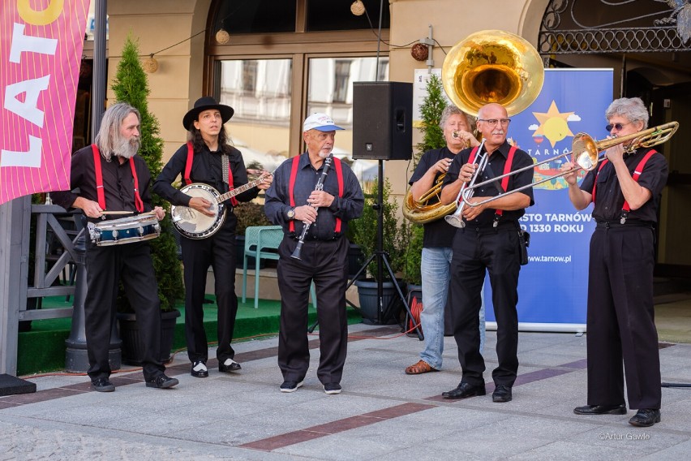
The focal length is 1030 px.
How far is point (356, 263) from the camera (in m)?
11.18
